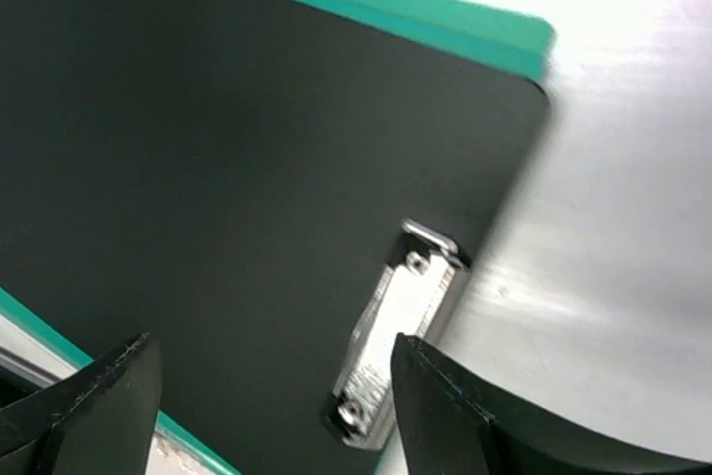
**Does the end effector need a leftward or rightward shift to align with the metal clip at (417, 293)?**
right

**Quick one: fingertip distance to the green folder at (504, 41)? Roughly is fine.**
0.13 meters

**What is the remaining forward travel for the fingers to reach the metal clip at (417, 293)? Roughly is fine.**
0.06 meters

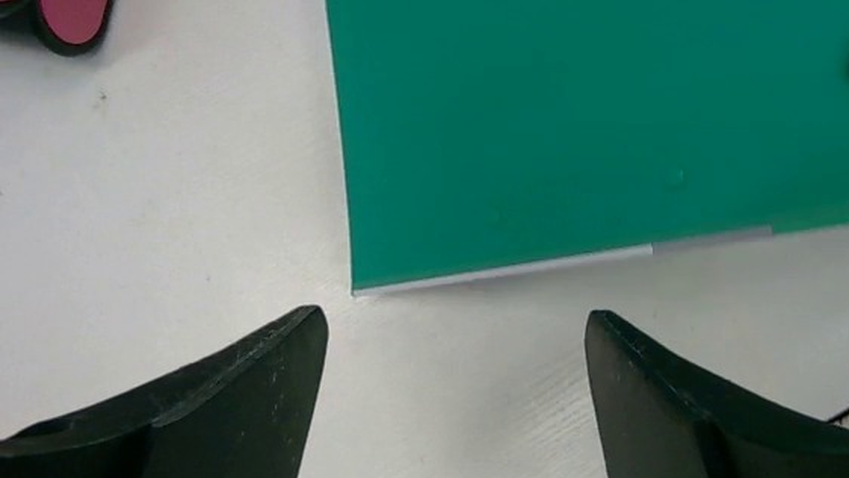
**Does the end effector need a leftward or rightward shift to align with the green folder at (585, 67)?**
right

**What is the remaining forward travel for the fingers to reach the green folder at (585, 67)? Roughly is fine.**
0.12 meters

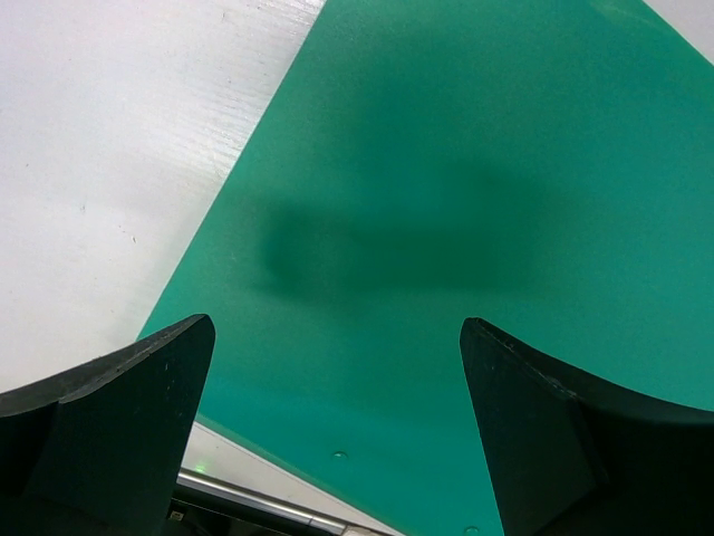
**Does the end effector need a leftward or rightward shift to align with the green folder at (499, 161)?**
right

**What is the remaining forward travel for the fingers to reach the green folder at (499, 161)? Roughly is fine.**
0.05 meters

